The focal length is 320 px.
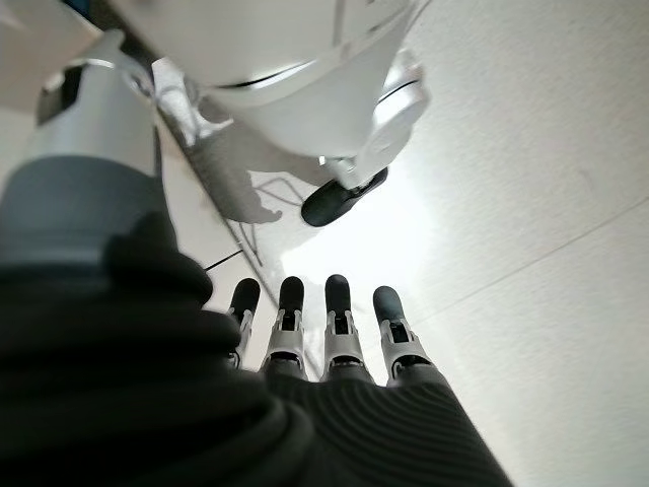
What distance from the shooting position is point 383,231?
0.60 meters

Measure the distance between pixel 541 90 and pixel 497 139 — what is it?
0.11 m

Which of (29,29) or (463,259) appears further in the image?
(463,259)

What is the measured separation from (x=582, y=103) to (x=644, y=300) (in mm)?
378

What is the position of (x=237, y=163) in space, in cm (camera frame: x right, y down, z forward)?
(-12.5, -11.8, 60.6)

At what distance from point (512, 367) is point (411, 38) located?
2.092 feet

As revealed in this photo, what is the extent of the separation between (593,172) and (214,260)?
68.3 cm

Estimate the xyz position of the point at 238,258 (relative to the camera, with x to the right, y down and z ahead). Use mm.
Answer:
(-112, 57, 548)

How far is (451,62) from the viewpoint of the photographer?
1.928 ft

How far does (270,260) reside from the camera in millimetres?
610

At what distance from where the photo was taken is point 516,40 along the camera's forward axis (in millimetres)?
581

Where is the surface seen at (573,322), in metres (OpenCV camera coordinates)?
(0.499, 0.178, 0.598)

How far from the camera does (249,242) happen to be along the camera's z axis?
0.61 metres

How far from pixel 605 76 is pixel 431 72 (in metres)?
0.31

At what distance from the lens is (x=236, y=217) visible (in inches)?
23.97

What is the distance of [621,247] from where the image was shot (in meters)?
0.59

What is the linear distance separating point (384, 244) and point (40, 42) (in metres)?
0.56

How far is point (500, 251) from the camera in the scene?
0.60 meters

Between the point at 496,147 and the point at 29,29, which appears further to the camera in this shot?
the point at 496,147

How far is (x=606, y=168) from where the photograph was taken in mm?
587

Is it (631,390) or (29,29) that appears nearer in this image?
(29,29)
